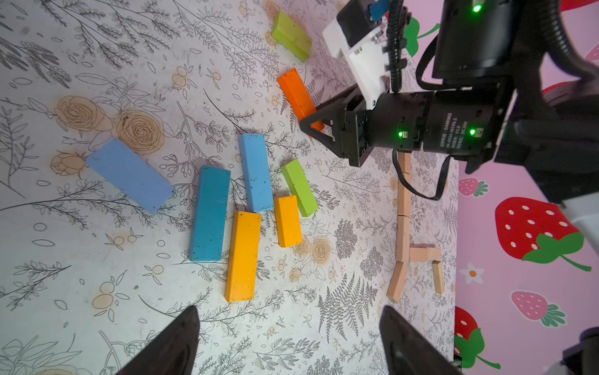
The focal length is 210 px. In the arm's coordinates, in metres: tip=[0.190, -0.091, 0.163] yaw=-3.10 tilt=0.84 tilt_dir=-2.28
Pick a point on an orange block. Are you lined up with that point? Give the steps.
Orange block: at (296, 94)
Spot straight below the gripper: (205, 263)
Error right in the image ~ 0.109 m
Error up in the image ~ 0.199 m
Image right, in the arm's axes = (cos(yaw), sin(yaw)) = (cos(-3.10), sin(-3.10)) = (-0.999, -0.042)
Image up, in the arm's axes = (-sin(yaw), cos(yaw)) = (0.042, -0.999)
Move = error right * image right + error up * image up = 0.109 * (-0.999, -0.042) + 0.199 * (0.042, -0.999) = (-0.101, -0.203) m
New position = tip + move = (0.190, -0.091) + (-0.101, -0.203) = (0.089, -0.294) m
Distance to move = sqrt((-0.101)**2 + (-0.203)**2) = 0.227 m
Lined up (within 0.02 m)? 0.227 >= 0.02, so no
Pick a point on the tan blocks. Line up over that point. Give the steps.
Tan blocks: at (403, 207)
Spot straight below the gripper: (205, 263)
Error right in the image ~ 0.405 m
Error up in the image ~ 0.060 m
Image right, in the arm's axes = (cos(yaw), sin(yaw)) = (cos(-3.10), sin(-3.10)) = (-0.999, -0.042)
Image up, in the arm's axes = (-sin(yaw), cos(yaw)) = (0.042, -0.999)
Move = error right * image right + error up * image up = 0.405 * (-0.999, -0.042) + 0.060 * (0.042, -0.999) = (-0.402, -0.077) m
New position = tip + move = (0.190, -0.091) + (-0.402, -0.077) = (-0.212, -0.168) m
Distance to move = sqrt((-0.402)**2 + (-0.077)**2) = 0.409 m
Lined up before the move (within 0.02 m)? 0.409 >= 0.02, so no
